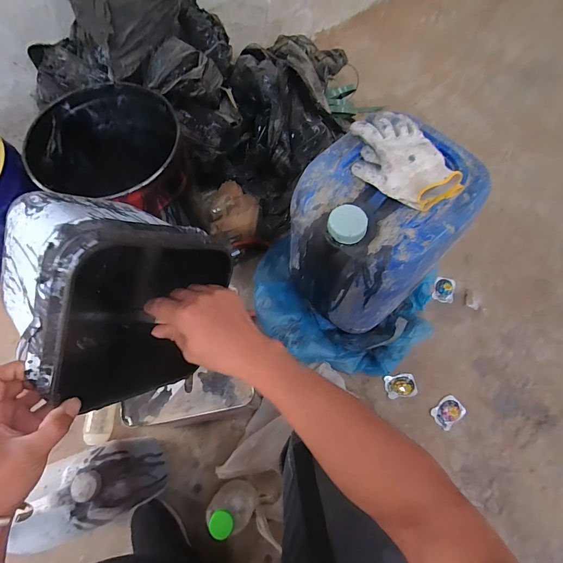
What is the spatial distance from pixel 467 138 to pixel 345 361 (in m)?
0.829

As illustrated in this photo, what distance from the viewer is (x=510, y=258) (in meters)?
0.928

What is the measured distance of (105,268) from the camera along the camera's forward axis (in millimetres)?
527

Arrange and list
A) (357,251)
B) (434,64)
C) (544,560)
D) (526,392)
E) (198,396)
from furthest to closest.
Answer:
(434,64) > (526,392) > (544,560) > (198,396) > (357,251)

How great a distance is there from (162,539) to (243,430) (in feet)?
0.834

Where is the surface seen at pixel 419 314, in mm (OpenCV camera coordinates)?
(355, 86, 867)

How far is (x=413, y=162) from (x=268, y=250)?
44.6 centimetres

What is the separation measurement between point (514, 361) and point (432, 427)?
274mm

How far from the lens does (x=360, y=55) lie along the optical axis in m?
1.232

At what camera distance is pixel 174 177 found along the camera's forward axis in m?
0.674

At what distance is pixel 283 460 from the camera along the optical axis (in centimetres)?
60.3

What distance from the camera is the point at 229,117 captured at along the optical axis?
736 millimetres

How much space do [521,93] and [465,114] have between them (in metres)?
0.185

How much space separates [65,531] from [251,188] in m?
0.842

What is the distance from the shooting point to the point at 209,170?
91.5cm

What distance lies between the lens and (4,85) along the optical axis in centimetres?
79.6

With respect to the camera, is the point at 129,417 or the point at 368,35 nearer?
the point at 129,417

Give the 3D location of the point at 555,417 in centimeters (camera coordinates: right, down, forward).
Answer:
(63.3, 31.4, 78.0)

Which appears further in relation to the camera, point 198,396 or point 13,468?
point 198,396

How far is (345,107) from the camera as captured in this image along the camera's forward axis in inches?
41.26

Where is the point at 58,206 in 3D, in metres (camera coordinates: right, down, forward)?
(-0.254, -0.085, 0.385)

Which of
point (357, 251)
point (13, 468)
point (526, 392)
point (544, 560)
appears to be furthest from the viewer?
point (526, 392)

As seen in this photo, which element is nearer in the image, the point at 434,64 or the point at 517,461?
the point at 517,461
